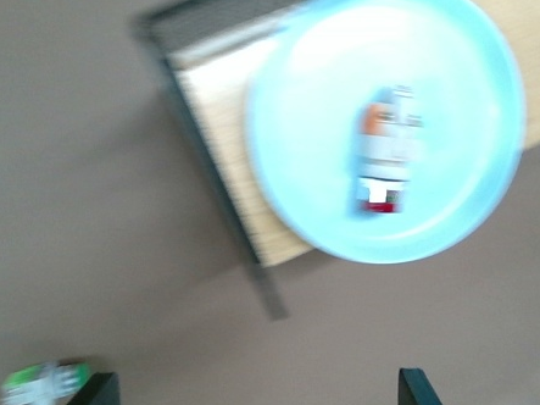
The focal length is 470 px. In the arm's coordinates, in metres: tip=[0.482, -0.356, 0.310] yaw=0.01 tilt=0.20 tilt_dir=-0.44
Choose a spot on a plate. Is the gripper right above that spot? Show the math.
Plate: pixel (373, 33)
Where the gripper would land: (224, 212)
Error right in the image ~ 0.094 m
Error up in the image ~ 0.143 m
Image right, in the arm's axes = (cos(yaw), sin(yaw)) = (cos(0.01), sin(0.01)) = (1.000, 0.010)
Image up, in the arm's axes = (-sin(yaw), cos(yaw)) = (-0.010, 1.000)
Move = error right * image right + error up * image up = 0.094 * (1.000, 0.010) + 0.143 * (-0.010, 1.000) = (0.093, 0.144) m
New position = tip + move = (0.482, -0.356) + (0.093, 0.144) = (0.575, -0.212) m
Length of the move = sqrt(0.093**2 + 0.144**2) = 0.171 m
Lined up (within 0.02 m)? 0.171 >= 0.02, so no
